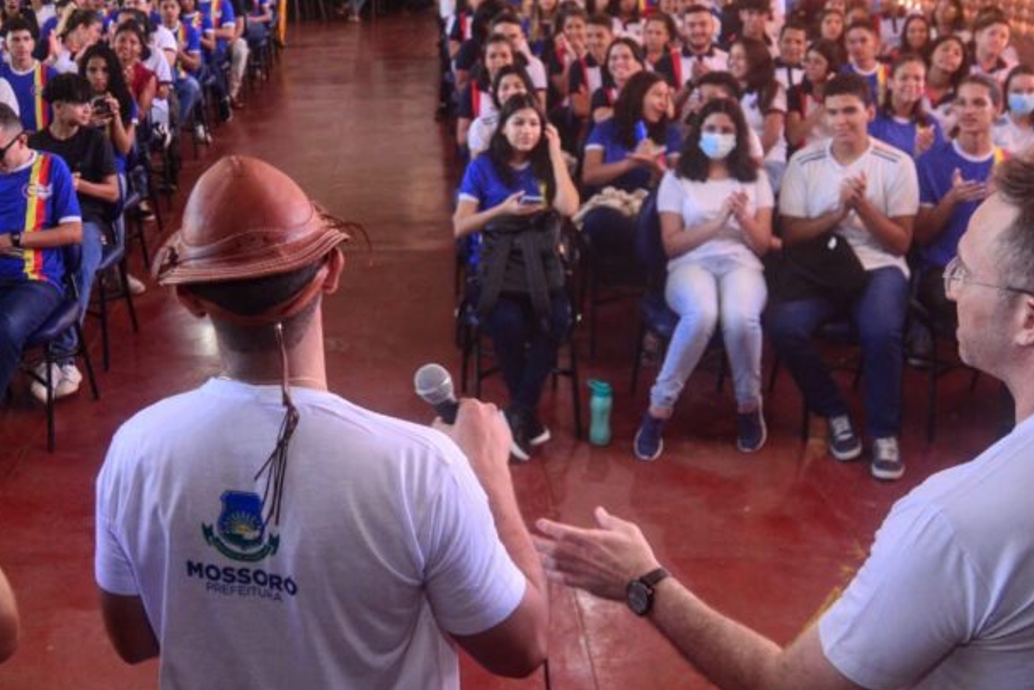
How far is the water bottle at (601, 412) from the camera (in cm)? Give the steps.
Edge pixels: (600, 379), (599, 446)
True size ≈ 27.3 cm
Size in the image = √((600 − 599)² + (446 − 379)²) = 67 px
Focal length ≈ 1140 px
Distance = focal length × true size / size in the image = 1140 × 27.3 / 67 = 464.5 cm
